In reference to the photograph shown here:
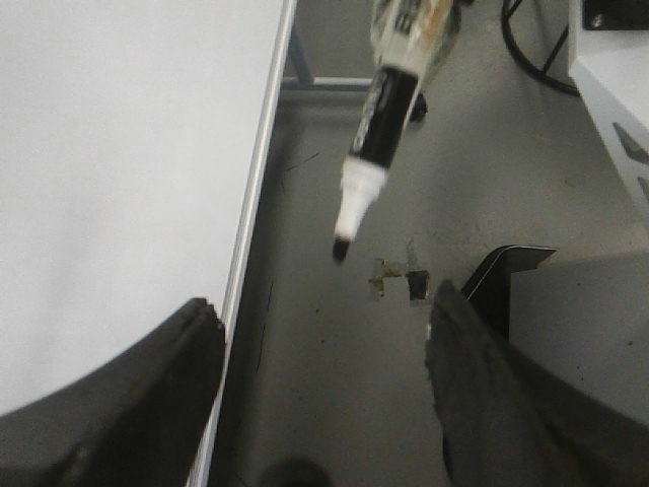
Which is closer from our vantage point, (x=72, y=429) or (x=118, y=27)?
(x=72, y=429)

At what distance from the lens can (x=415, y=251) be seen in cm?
114.0

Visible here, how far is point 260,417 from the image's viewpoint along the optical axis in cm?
108.2

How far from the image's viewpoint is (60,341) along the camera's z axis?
0.34m

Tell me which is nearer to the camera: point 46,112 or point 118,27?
point 46,112

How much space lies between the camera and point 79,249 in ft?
1.18

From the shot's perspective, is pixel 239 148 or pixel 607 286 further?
pixel 607 286

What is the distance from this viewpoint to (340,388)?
1074mm

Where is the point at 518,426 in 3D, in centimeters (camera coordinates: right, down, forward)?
(3.0, 3.1, 7.7)

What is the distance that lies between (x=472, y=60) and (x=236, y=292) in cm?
104.0

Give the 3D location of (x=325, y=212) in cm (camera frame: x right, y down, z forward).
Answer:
(-0.1, -2.0, 120.7)

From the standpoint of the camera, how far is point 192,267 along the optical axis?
43.4 centimetres

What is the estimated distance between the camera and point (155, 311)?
40.4 cm

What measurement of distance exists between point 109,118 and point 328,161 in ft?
2.90

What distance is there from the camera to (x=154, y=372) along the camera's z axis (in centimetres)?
8.4

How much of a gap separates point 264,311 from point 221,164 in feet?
2.41

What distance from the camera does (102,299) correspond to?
0.37 meters

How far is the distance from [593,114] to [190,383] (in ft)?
1.46

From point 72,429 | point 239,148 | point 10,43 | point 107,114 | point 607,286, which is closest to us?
point 72,429

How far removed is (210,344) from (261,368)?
1055 mm

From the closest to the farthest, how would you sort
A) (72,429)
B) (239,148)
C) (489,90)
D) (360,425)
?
(72,429), (239,148), (360,425), (489,90)

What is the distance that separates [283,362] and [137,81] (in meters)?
0.83

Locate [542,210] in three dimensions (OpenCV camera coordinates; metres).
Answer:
(0.487, -0.023, 1.123)
